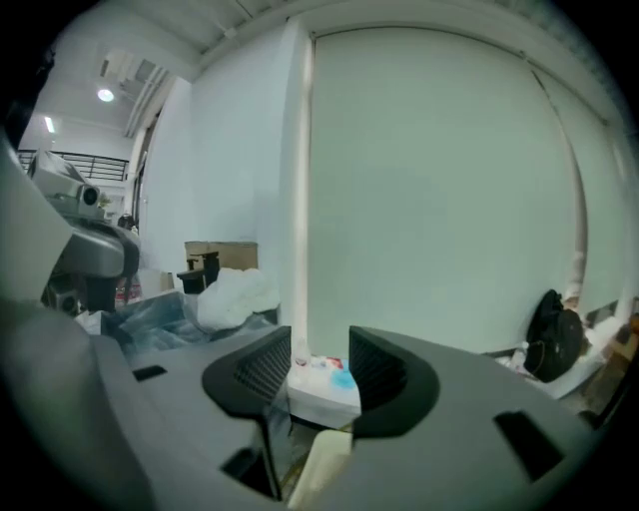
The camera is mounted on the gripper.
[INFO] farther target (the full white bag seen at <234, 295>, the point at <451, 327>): the point at <451, 327>
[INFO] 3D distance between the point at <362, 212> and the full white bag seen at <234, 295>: 494 millimetres
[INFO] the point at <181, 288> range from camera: 511 millimetres
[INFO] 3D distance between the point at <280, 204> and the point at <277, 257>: 172 millimetres
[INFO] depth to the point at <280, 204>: 455 millimetres
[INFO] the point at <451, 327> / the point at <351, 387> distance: 488 millimetres
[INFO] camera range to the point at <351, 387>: 502 millimetres
